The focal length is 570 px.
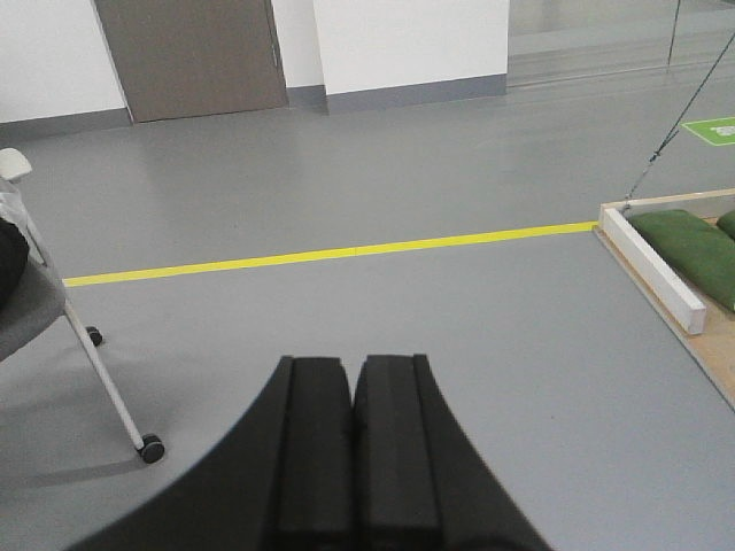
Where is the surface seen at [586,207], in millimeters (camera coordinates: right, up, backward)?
(777, 146, -1918)

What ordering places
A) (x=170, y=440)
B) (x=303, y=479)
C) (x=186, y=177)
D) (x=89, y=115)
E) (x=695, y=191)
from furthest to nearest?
1. (x=89, y=115)
2. (x=186, y=177)
3. (x=695, y=191)
4. (x=170, y=440)
5. (x=303, y=479)

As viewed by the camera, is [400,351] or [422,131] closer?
[400,351]

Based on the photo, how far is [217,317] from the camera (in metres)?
1.638

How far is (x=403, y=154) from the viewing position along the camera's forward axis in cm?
249.7

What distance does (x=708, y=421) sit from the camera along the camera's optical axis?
114.0 centimetres

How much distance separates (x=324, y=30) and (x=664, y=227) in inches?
76.39

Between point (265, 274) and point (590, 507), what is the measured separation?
3.663 ft

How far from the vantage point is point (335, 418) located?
11.0cm

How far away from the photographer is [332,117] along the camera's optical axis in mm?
3037

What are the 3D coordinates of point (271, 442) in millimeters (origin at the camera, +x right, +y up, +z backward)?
(-15, -34, -100)

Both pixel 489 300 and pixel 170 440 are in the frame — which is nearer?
pixel 170 440

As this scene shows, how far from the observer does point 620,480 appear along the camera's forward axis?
105.5 cm

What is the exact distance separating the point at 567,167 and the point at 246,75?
1.898 metres

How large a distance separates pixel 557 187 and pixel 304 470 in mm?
2119

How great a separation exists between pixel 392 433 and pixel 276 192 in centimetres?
226.4

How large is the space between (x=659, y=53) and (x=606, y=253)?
76.94 inches

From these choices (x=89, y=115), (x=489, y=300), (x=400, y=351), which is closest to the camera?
(x=400, y=351)

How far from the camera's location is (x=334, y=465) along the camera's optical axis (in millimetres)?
98

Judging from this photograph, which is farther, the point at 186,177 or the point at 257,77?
the point at 257,77

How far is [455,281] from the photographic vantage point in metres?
1.644

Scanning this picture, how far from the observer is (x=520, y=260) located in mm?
1696

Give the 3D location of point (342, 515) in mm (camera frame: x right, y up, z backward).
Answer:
(-2, -41, -87)
